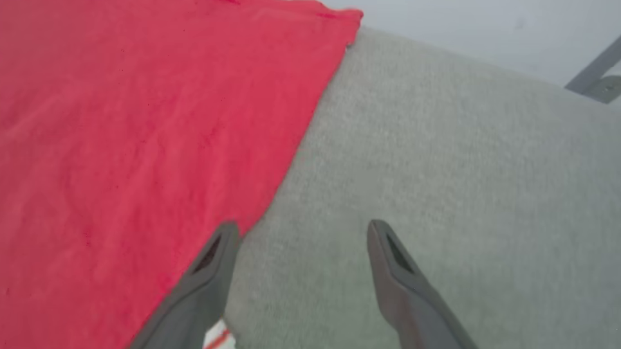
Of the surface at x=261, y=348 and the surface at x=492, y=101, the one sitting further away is the surface at x=492, y=101.
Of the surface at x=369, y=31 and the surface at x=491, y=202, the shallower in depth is the surface at x=491, y=202.
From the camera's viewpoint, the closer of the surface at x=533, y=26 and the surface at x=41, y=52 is the surface at x=41, y=52.
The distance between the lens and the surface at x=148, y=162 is 20.9 centimetres.
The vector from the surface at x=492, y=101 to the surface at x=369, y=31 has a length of 12.7 centimetres.
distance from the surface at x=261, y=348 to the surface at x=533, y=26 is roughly 43.4 centimetres
